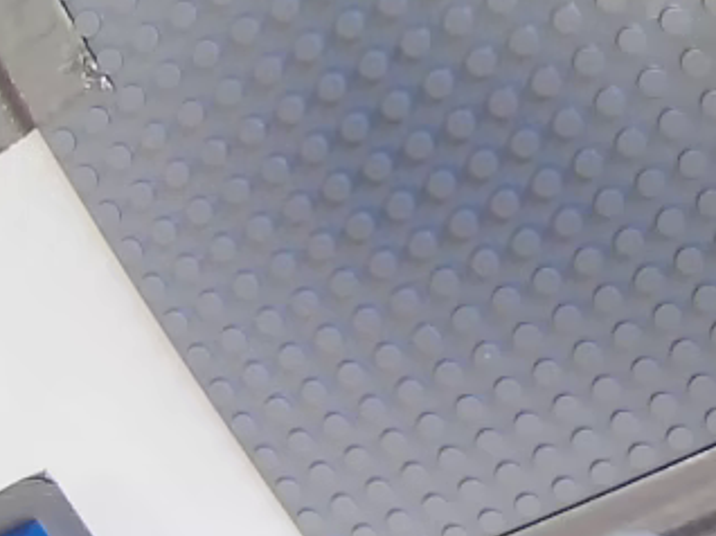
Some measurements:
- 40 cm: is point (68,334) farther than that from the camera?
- No.
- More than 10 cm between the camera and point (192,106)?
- Yes.
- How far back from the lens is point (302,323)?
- Around 23 cm.
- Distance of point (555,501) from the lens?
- Around 24 cm.
